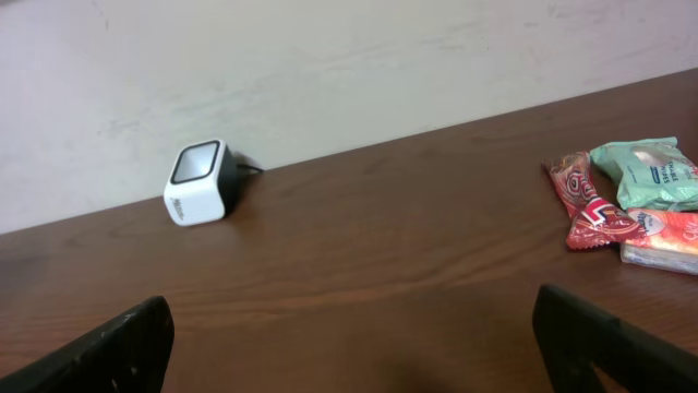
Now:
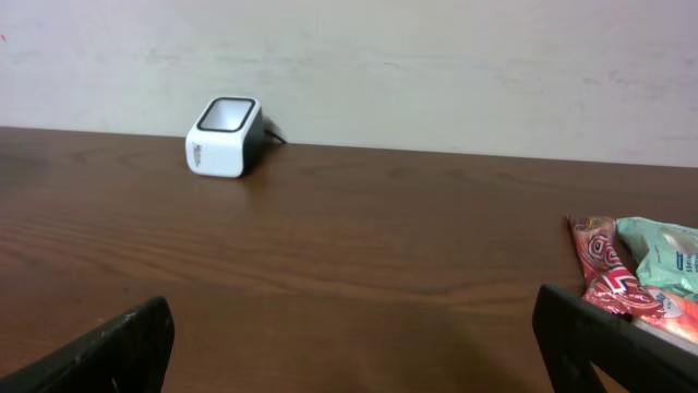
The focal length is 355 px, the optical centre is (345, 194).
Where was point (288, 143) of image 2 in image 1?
[265, 171]
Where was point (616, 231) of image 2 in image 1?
[592, 163]
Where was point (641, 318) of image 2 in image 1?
[626, 242]
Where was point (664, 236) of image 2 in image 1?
[636, 154]
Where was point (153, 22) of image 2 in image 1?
[104, 96]
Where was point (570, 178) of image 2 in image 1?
[541, 123]
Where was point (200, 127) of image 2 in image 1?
[173, 181]
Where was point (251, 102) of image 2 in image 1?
[216, 143]
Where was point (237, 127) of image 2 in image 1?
[208, 171]
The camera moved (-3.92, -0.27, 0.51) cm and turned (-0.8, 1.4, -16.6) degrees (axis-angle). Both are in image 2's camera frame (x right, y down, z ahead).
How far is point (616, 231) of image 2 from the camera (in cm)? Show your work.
Same point in image 1: (592, 163)
Lens distortion: small
Corrected for the turn = (592, 163) rotated by (0.8, -1.4, 16.6) degrees = (579, 228)
Disparity in x = 579 - 616 = -37 px
Pixels from centre = 579 - 345 = 234 px
Depth = (focal length * move right - pixels from centre * move ahead) / disparity = (355 * (-3.92) - 234 * 0.51) / (-37) = (-1391.6 - 119.34) / (-37) = -1510.94 / (-37) = 40.8 cm
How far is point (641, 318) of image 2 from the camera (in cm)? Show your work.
Same point in image 1: (626, 242)
Lens distortion: small
Corrected for the turn = (626, 242) rotated by (0.8, -1.4, 16.6) degrees = (587, 312)
Disparity in x = 587 - 641 = -54 px
Pixels from centre = 587 - 345 = 242 px
Depth = (focal length * move right - pixels from centre * move ahead) / disparity = (355 * (-3.92) - 242 * 0.51) / (-54) = (-1391.6 - 123.42) / (-54) = -1515.02 / (-54) = 28.1 cm
